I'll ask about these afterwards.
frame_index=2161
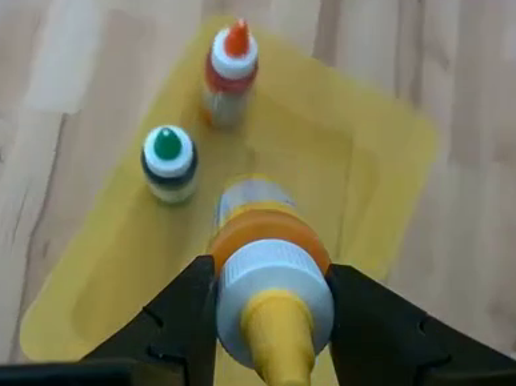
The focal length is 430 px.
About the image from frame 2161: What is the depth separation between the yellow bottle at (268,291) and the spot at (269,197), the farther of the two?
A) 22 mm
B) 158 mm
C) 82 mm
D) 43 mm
D
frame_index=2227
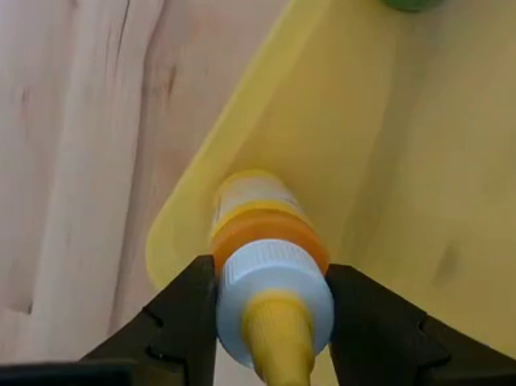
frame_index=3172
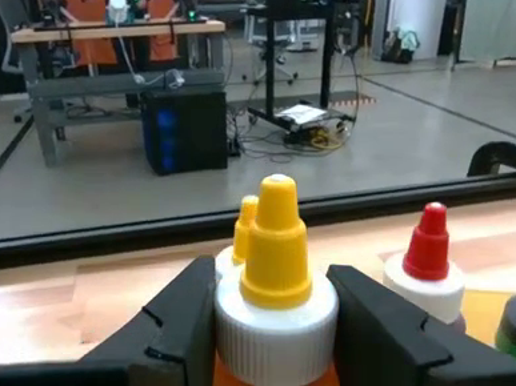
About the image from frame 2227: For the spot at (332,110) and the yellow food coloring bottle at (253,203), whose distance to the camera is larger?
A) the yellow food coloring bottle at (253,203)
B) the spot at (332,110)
B
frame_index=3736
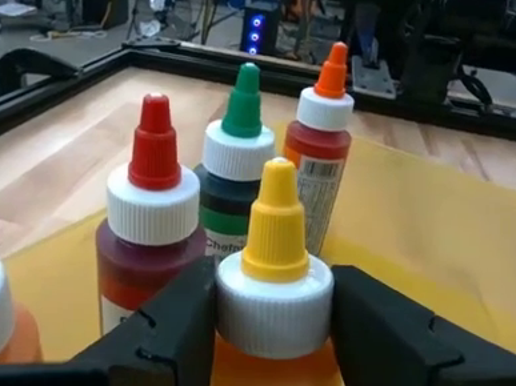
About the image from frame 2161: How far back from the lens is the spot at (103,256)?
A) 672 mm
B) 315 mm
B
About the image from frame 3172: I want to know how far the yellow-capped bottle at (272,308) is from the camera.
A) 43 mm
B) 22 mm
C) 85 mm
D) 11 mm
C
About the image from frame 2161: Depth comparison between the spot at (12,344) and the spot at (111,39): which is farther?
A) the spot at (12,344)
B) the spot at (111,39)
B
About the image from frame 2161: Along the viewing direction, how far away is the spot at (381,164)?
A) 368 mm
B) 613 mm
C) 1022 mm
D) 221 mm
A
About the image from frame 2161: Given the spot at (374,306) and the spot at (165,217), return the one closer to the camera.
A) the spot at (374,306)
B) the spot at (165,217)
A
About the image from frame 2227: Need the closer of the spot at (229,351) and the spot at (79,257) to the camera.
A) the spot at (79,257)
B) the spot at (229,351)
B
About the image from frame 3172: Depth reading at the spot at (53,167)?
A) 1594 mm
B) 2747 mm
B
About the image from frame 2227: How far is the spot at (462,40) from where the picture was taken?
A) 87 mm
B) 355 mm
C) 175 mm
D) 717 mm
C
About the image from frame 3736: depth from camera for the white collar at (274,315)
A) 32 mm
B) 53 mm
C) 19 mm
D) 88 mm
D
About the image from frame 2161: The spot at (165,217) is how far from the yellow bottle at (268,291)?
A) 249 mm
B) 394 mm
A
